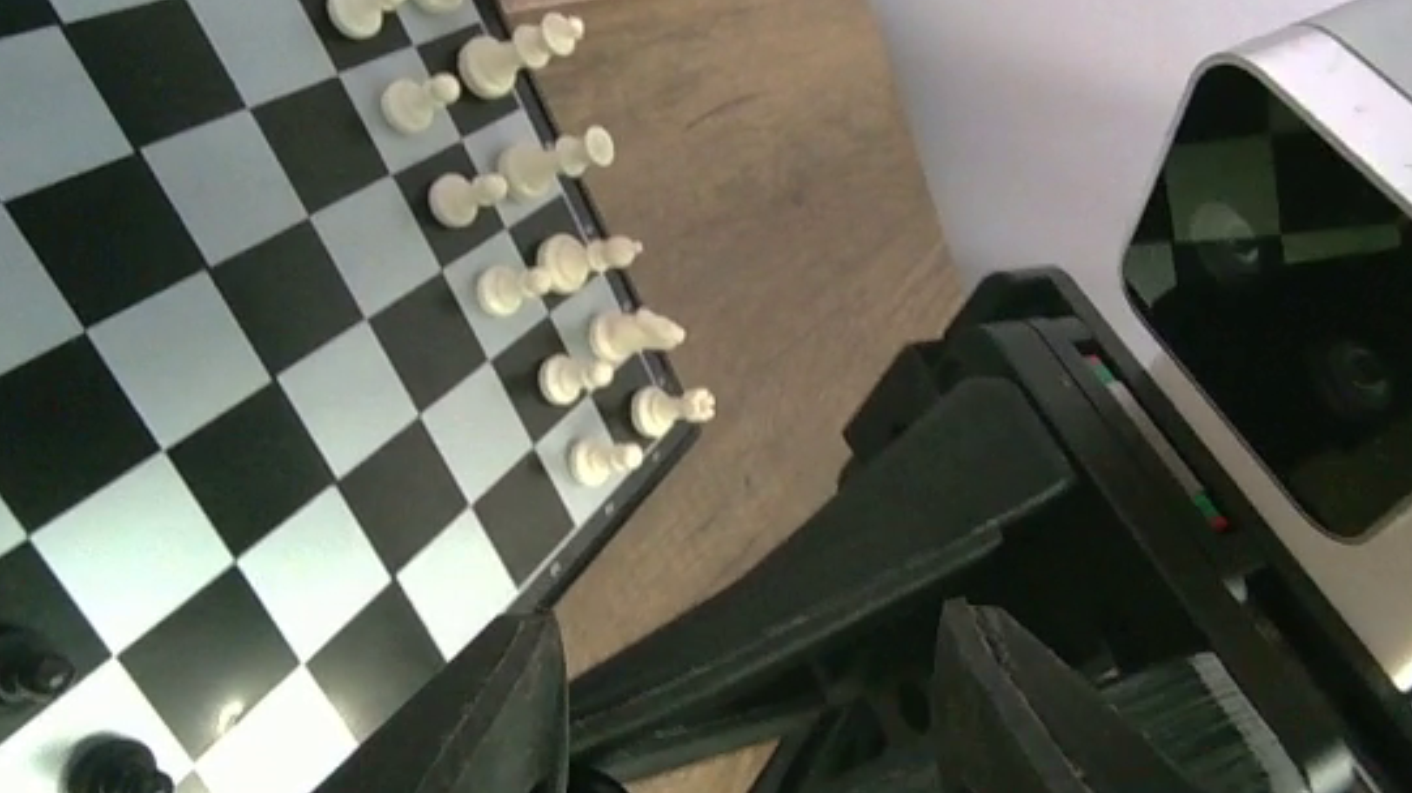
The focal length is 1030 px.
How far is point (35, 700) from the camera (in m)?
0.20
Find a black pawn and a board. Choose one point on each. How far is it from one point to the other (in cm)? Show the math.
Black pawn: at (113, 781), depth: about 20.4 cm
Board: at (228, 410), depth: about 24.6 cm
Offset across the image: about 7.0 cm
Depth offset = 24.6 - 20.4 = 4.2 cm
Straight-line distance = sqrt(offset across the image^2 + depth offset^2) = sqrt(7.0^2 + 4.2^2) = 8.2 cm
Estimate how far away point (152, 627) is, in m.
0.22
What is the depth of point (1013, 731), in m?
0.07
